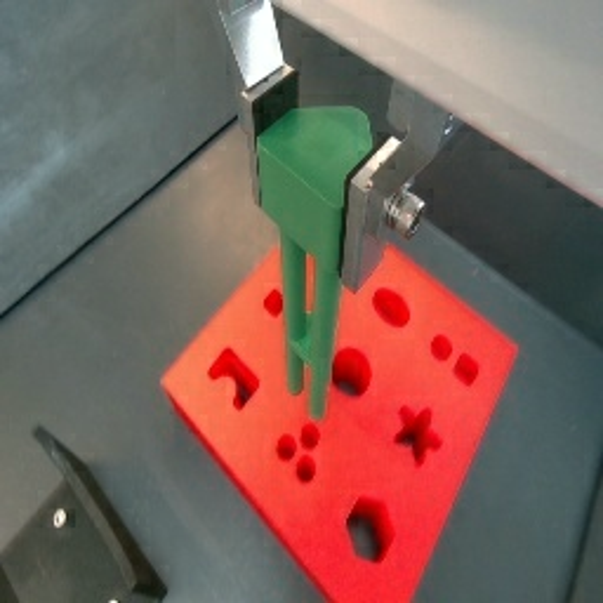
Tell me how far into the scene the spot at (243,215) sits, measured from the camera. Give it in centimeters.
45.7

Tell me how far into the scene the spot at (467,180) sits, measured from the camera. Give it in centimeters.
39.5

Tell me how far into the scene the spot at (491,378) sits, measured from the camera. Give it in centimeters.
31.7

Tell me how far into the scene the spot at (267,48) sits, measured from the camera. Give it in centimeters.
12.4

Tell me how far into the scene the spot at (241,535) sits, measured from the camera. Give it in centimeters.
30.6

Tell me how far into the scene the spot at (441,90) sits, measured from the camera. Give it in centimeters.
7.2

